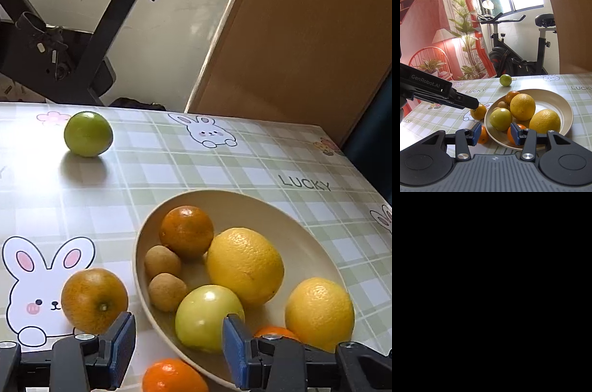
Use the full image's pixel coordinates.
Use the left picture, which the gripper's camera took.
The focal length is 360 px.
The green lime seen at column 88, row 134 width? (in cm) Leave out the unit.
Answer: 4.9
which one closer to camera, the green lime seen at column 88, row 134 or the pale green fruit seen at column 206, row 315?
Answer: pale green fruit
Along the viewing direction, how far away is the brown board seen at column 319, row 18? (in cm) Leave out the unit.
Answer: 49.1
Between the pale green fruit seen at column 206, row 315 and the green lime seen at column 88, row 134, how far is it? (in cm) Leave out the unit.
Answer: 20.7
